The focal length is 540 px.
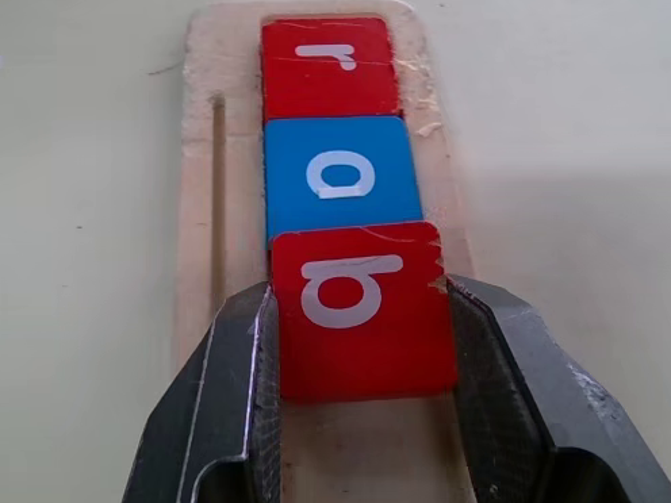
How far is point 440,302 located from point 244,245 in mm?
42

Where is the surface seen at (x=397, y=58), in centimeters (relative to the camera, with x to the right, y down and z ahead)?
(1.5, -4.7, 13.4)

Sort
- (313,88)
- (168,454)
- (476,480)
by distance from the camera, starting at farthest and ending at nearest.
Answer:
(313,88)
(476,480)
(168,454)

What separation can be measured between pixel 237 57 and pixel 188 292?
0.063m

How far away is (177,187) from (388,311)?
55 millimetres

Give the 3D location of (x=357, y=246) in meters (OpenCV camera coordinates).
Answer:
(0.004, -0.001, 0.099)

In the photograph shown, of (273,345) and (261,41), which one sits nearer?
(273,345)

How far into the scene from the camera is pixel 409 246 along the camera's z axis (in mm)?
100

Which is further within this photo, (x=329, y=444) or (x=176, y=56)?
(x=176, y=56)

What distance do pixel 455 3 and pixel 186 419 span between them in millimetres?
128

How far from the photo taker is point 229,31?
0.447ft

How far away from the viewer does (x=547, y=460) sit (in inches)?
2.34

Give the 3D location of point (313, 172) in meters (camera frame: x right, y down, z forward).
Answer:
(-0.005, -0.017, 0.114)

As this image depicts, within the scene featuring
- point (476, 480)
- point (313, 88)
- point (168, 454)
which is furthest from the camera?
point (313, 88)

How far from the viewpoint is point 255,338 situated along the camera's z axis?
0.077 m

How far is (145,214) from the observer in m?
0.113

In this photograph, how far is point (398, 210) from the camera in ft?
0.366

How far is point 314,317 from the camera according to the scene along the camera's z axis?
0.310 feet

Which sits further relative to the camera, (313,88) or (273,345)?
(313,88)

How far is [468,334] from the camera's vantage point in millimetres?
85

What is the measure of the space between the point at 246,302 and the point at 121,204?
4.3cm

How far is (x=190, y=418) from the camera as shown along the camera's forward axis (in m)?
0.062

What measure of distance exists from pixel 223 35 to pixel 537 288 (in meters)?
0.097
